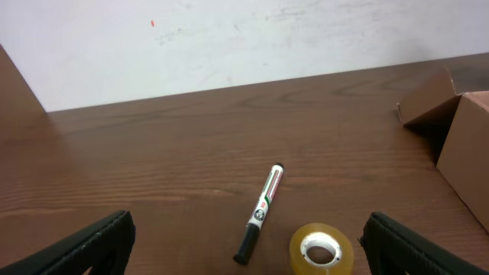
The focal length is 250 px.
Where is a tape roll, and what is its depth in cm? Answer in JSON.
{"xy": [316, 235], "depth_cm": 23.2}
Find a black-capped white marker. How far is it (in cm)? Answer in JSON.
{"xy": [254, 226], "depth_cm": 25.8}
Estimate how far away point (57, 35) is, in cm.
54.4
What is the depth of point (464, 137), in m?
0.25
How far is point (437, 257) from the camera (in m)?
0.06
